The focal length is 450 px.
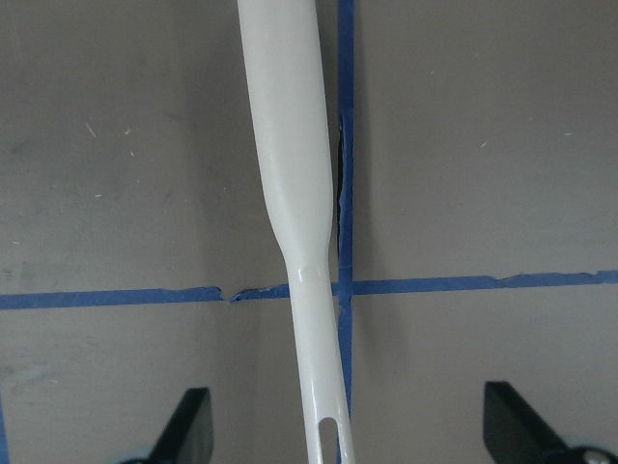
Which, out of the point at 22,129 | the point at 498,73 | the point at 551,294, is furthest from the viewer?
the point at 551,294

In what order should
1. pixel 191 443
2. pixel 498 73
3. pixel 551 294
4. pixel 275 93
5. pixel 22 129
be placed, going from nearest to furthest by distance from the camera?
pixel 191 443
pixel 275 93
pixel 22 129
pixel 498 73
pixel 551 294

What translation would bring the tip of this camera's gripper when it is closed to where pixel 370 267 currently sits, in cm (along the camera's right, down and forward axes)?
(2.9, -3.5, 14.4)

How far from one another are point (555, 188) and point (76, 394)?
0.35 metres

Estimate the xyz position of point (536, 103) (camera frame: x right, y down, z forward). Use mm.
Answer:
(148, -85, 293)

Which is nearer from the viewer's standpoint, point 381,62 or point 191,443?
point 191,443

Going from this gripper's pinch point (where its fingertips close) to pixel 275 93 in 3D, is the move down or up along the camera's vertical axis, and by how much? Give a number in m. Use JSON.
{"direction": "up", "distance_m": 0.129}

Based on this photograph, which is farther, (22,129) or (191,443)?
(22,129)

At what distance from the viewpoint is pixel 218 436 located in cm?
31.8

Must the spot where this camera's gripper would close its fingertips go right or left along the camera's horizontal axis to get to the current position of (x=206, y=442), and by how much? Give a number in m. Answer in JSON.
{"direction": "left", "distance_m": 0.045}

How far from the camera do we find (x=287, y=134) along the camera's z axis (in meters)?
0.23

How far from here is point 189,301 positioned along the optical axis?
297 millimetres

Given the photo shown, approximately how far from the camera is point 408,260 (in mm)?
306

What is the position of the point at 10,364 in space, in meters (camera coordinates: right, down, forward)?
(-0.197, 0.086, 0.293)

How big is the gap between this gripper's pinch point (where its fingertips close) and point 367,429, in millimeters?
191

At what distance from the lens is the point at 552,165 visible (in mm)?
303

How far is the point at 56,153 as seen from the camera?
0.27m

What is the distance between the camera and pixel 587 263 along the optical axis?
1.049 feet

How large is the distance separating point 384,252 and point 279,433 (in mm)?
151

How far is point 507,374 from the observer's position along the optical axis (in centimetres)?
33.1

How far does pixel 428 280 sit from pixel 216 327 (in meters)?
0.15

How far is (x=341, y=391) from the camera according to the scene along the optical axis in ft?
0.78

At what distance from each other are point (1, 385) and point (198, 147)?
0.20 m

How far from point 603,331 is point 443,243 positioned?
145 mm

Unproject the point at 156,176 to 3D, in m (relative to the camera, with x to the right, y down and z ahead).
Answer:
(-0.096, -0.036, 0.279)

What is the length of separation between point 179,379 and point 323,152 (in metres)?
0.19
